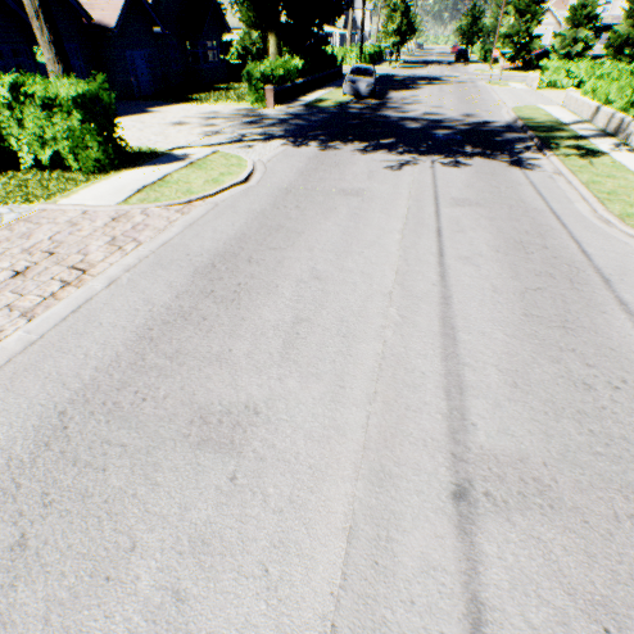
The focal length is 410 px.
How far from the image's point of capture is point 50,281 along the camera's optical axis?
262 inches

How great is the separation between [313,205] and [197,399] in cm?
643

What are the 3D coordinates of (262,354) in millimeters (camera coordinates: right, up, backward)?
(-677, -485, -5170)

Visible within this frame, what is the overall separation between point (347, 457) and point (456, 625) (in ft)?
5.13

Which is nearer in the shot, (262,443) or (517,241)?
(262,443)

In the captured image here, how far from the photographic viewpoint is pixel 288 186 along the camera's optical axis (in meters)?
11.1

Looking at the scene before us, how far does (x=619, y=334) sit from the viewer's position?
5520 mm

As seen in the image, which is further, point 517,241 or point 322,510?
point 517,241

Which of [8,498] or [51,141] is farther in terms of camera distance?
[51,141]

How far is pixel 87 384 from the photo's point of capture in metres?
4.73

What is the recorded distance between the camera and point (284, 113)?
2073 centimetres

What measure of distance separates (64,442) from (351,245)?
561cm

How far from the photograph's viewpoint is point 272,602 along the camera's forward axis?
9.32 feet

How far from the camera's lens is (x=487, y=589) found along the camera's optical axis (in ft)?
9.46

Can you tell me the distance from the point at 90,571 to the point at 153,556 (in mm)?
441

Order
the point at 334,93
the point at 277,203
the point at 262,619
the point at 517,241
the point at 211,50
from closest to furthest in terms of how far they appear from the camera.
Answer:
the point at 262,619
the point at 517,241
the point at 277,203
the point at 334,93
the point at 211,50

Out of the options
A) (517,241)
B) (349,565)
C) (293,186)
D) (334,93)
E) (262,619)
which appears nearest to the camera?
(262,619)

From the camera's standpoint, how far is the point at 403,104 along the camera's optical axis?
24.5 meters

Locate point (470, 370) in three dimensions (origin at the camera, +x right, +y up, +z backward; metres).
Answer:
(1.88, -0.66, -4.92)

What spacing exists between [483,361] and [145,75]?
2859cm

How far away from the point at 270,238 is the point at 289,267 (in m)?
1.33

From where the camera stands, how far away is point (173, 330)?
5.60m

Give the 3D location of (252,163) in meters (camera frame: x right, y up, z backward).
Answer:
(-1.90, 4.54, -12.55)
